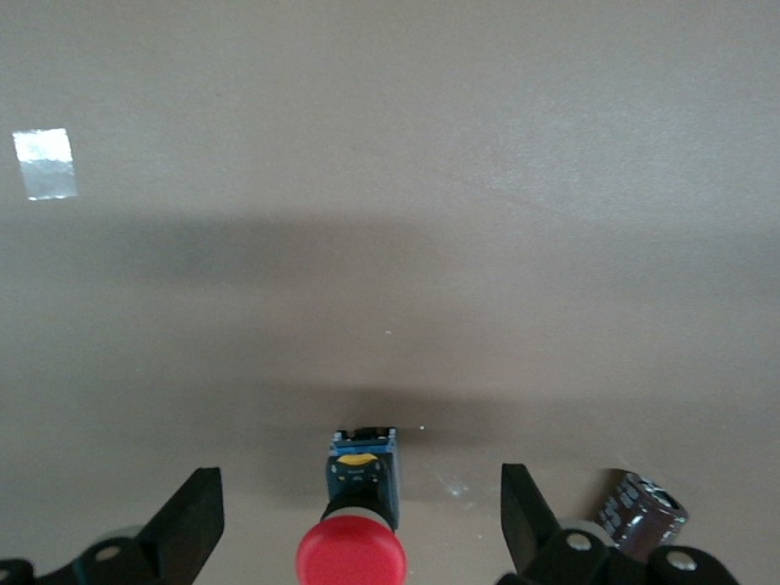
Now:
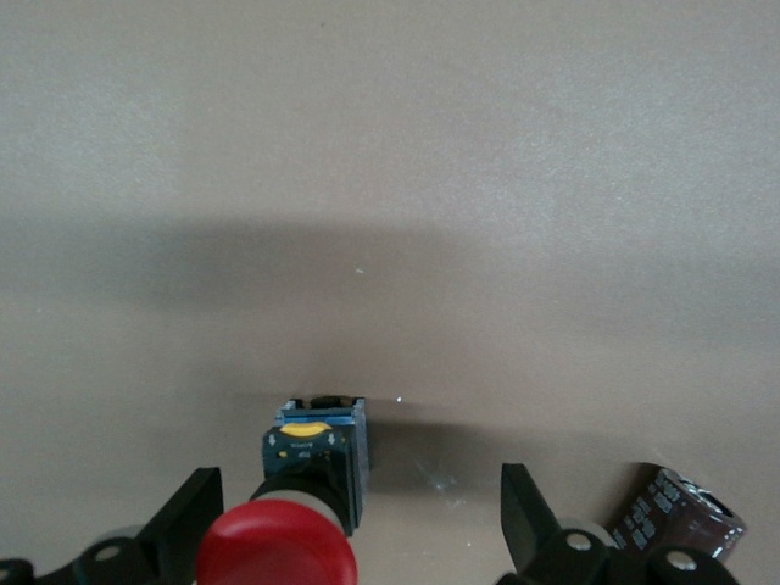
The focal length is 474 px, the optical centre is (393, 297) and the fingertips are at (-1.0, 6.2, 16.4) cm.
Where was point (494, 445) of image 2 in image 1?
[495, 459]
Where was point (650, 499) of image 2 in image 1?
[617, 497]
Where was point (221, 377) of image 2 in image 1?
[282, 414]
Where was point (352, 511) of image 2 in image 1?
[393, 518]
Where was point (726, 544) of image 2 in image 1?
[672, 531]
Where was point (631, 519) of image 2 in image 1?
[604, 513]
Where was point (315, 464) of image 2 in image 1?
[368, 486]
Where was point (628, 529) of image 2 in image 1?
[602, 521]
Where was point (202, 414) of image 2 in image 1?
[270, 448]
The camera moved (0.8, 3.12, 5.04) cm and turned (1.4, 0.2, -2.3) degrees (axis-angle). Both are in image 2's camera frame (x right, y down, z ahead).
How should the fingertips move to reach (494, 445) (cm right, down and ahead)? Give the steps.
In image 1: (495, 459)
Lens distortion: small
Without the rotation = (495, 459) rotated by (-1.4, -0.2, 2.3) degrees = (487, 476)
Shift in y = 476 - 445 = 31 px
Pixels from centre = 476 - 297 = 179 px
Depth = (focal length · move down - pixels from centre · move ahead) / shift = (474 · 3.12 - 179 · 5.04) / 31 = (1478.88 - 902.16) / 31 = 576.72 / 31 = 18.6 cm
Right of the camera = (x - centre x) · depth / focal length = (494 - 393) · 18.6 / 474 = 4.0 cm
Down from the camera = (y - centre y) · depth / focal length = (445 - 297) · 18.6 / 474 = 5.8 cm
Offset = (right, down, depth) - fingertips = (4.0, 5.8, 18.6) - (-1.0, 6.2, 16.4) = (5.0, -0.4, 2.2) cm
If I closed now, would that point be between the fingertips? no
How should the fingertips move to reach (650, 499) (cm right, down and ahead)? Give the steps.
In image 1: (617, 497)
Lens distortion: small
Without the rotation = (617, 497) rotated by (-1.4, -0.2, 2.3) degrees = (609, 519)
Shift in x = 609 - 650 = -41 px
Pixels from centre = 609 - 393 = 216 px
Depth = (focal length · move right - pixels from centre · move ahead) / shift = (474 · 0.8 - 216 · 5.04) / (-41) = (379.2 - 1088.64) / (-41) = -709.44 / (-41) = 17.3 cm
Right of the camera = (x - centre x) · depth / focal length = (650 - 393) · 17.3 / 474 = 9.4 cm
Down from the camera = (y - centre y) · depth / focal length = (499 - 297) · 17.3 / 474 = 7.4 cm
Offset = (right, down, depth) - fingertips = (9.4, 7.4, 17.3) - (-1.0, 6.2, 16.4) = (10.4, 1.2, 0.9) cm
If I closed now, would that point be between the fingertips? no
